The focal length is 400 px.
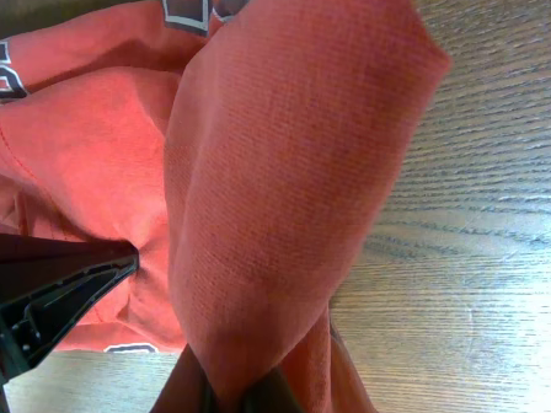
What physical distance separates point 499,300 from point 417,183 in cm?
6.3

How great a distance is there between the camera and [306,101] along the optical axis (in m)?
0.068

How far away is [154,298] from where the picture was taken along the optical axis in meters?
0.221

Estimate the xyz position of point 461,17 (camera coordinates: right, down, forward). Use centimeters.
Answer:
(6.4, -6.5, 14.6)

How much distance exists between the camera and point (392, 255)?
0.189m

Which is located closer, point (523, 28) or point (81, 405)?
point (523, 28)

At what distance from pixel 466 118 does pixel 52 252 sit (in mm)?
190

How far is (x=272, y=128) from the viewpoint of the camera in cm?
7.1

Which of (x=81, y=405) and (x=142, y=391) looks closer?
(x=142, y=391)

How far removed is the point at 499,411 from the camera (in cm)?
20.6

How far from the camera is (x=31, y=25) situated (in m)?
0.193

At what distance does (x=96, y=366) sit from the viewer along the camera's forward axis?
29.8cm

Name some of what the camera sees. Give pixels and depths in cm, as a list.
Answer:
- shirt (290, 173): 7.2 cm

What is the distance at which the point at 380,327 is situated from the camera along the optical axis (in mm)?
206

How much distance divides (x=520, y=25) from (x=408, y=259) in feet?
0.321

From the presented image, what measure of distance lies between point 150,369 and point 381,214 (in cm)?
20.0

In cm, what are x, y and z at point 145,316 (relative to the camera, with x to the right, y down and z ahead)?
(-7.6, 6.5, 22.6)

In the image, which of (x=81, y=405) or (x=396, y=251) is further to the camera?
(x=81, y=405)
